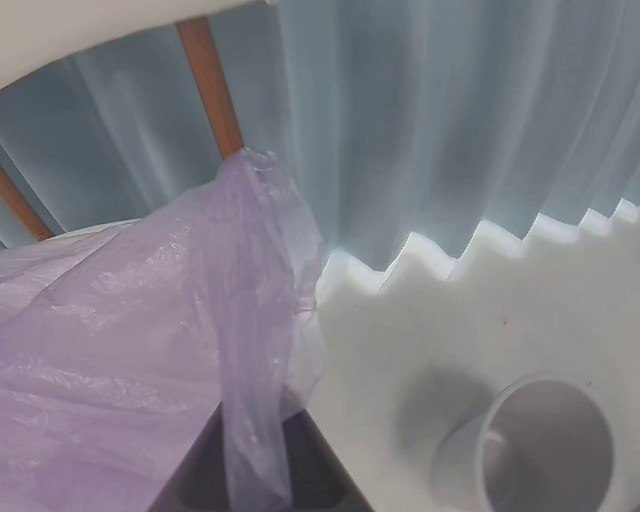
From the viewpoint of this shot, is point (227, 110) under 100 mm away?
a. No
b. Yes
a. No

From the viewpoint of this shot, is point (198, 32) under 84 mm away?
a. No
b. Yes
a. No

From the viewpoint of this shot, is point (5, 111) under 170 mm away?
a. Yes
b. No
b. No

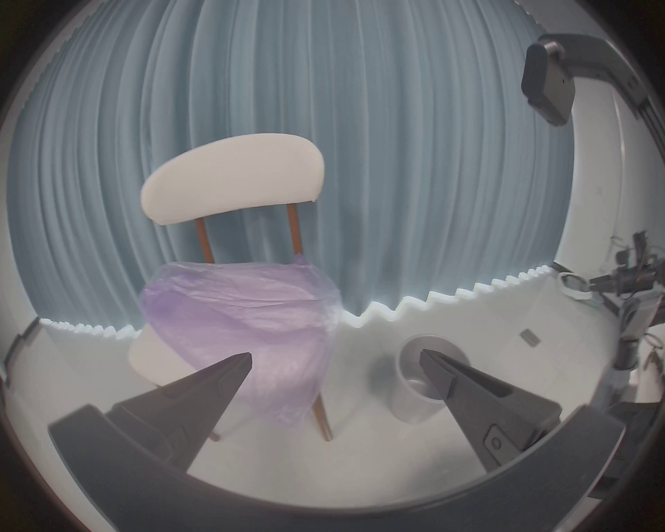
From the viewpoint of this shot, is point (477, 301) under 400 mm away?
a. Yes
b. No
b. No

From the viewpoint of this shot, is point (284, 274) under 200 mm away?
a. No
b. Yes
a. No

From the viewpoint of this shot, is point (454, 156) under 1000 mm away?
a. Yes
b. No
a. Yes

